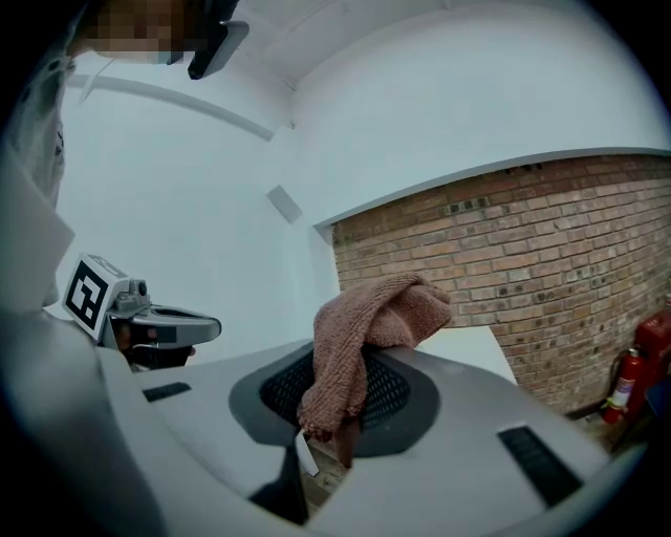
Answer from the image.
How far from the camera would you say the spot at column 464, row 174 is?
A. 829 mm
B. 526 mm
B
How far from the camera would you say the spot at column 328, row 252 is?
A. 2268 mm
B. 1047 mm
B
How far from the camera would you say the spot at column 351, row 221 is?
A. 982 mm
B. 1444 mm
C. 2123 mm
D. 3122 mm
A
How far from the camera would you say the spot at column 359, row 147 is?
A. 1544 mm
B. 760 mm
B
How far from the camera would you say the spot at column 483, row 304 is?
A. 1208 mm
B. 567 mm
B
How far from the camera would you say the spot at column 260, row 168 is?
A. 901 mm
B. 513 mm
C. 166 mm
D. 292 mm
A
